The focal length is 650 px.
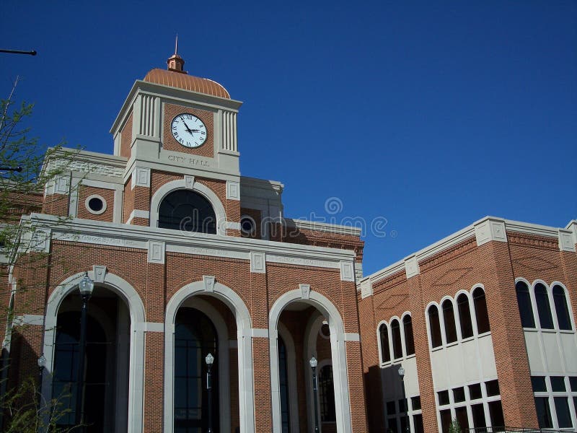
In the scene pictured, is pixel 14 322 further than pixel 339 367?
No

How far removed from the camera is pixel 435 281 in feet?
103

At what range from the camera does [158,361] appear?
2461cm

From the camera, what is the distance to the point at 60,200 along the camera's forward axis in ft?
103

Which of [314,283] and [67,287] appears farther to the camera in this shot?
[314,283]

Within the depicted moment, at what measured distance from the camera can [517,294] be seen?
2789 cm

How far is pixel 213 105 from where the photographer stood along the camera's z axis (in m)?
35.1

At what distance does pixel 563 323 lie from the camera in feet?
93.7

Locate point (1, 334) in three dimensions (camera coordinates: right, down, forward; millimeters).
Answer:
(-11578, 4750, 26297)

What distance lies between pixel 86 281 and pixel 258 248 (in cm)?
1094

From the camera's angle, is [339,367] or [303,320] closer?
[339,367]

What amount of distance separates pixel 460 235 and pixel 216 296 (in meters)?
11.4

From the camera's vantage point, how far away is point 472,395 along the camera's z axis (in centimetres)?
2848

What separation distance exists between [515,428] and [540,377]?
2591 millimetres

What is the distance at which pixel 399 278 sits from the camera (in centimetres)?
3434

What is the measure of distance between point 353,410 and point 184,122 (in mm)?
16848

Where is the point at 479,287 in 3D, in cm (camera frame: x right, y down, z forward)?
(838, 311, 2856)

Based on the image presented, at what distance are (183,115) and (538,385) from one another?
2136cm

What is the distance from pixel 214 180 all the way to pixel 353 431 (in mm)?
14144

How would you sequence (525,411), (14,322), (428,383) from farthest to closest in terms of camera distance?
(428,383)
(525,411)
(14,322)

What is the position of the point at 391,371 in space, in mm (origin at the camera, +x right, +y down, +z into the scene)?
(5450, 8147, 34375)

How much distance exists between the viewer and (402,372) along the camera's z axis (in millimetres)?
26688

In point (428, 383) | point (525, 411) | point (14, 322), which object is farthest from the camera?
point (428, 383)
